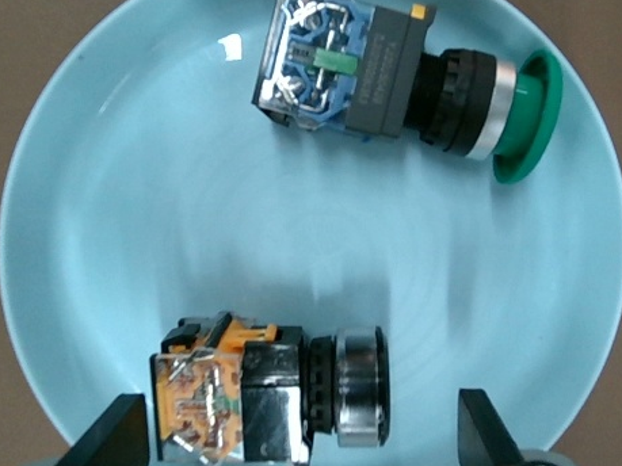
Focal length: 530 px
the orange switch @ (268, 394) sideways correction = Left: 9 mm.
